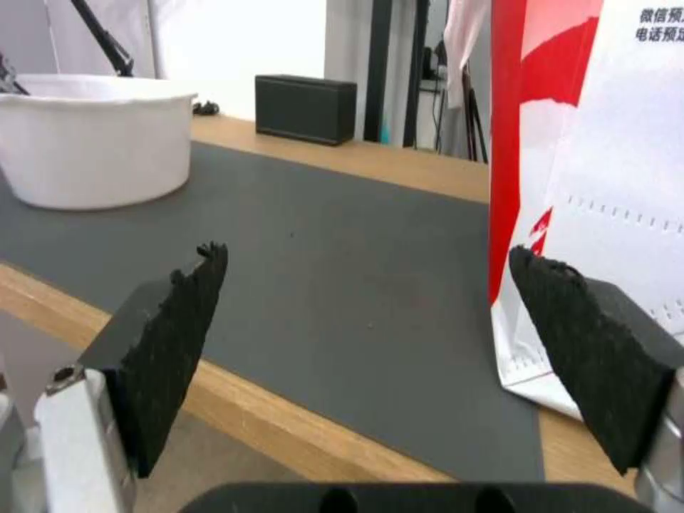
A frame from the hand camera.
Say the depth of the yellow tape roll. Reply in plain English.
This photo doesn't show any yellow tape roll.

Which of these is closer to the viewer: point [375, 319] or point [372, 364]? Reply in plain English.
Point [372, 364] is in front.

